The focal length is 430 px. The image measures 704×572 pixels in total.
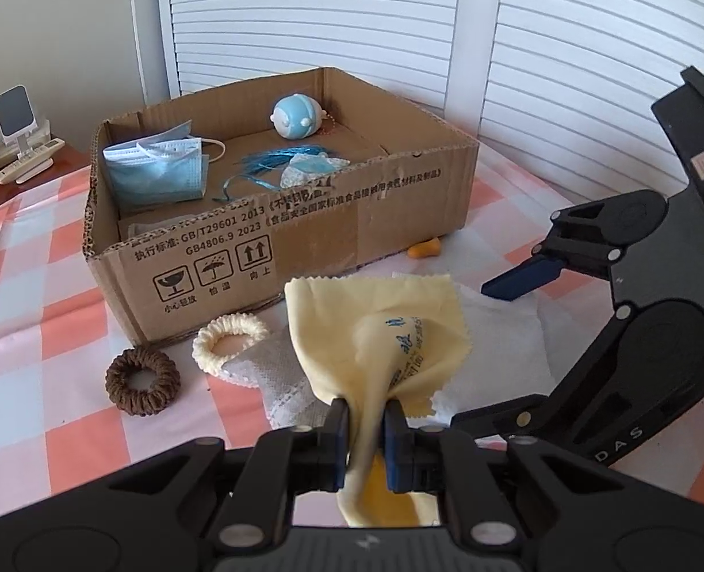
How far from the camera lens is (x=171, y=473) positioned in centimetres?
7.7

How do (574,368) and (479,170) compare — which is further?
(479,170)

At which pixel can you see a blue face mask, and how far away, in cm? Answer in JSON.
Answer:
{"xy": [157, 175], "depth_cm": 30.2}

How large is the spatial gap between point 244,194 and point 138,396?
191 mm

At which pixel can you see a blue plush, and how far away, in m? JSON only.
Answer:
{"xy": [295, 117], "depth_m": 0.391}

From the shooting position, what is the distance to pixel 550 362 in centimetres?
23.3

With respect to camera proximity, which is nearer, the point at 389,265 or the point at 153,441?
the point at 153,441

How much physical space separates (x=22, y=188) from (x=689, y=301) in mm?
789

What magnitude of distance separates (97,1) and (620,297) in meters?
1.075

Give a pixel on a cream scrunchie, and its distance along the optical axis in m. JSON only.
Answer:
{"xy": [230, 336], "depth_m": 0.248}

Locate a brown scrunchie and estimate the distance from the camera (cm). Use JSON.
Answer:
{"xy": [142, 382], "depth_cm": 22.2}

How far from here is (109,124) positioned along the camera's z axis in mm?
349

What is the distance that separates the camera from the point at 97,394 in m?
0.218

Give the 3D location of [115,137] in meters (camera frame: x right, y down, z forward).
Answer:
(-0.234, -0.148, 0.360)

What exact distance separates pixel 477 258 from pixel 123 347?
0.253m

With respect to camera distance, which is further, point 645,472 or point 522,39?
point 522,39

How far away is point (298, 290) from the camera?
0.185 meters

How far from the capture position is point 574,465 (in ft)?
0.242

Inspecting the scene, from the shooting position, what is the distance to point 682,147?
0.364 ft

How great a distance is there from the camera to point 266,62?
2.324 feet

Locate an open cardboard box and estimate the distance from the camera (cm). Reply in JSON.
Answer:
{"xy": [280, 244], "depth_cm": 24.5}

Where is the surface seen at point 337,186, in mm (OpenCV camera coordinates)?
(-8, -56, 238)
